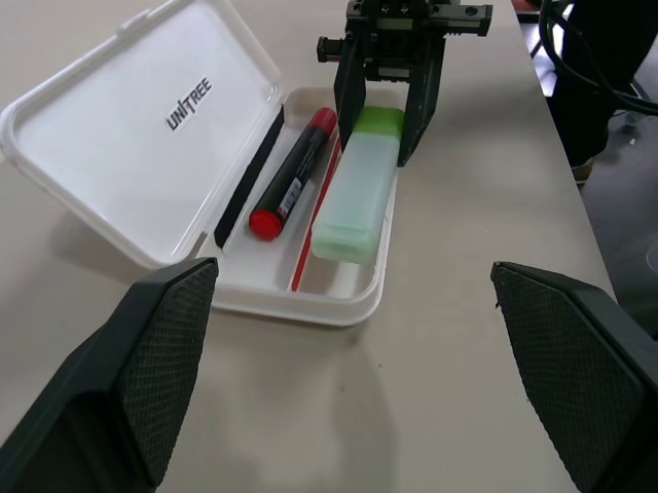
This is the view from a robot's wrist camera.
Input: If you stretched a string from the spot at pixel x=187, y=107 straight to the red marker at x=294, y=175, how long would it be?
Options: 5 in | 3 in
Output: 3 in
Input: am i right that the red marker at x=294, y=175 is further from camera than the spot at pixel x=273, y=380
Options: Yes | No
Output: Yes
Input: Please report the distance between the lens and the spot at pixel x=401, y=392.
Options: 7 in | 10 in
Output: 7 in
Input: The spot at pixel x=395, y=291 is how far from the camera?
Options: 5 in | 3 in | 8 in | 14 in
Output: 8 in
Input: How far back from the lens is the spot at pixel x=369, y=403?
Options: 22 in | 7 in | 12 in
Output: 7 in
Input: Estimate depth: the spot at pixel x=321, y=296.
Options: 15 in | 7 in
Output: 7 in
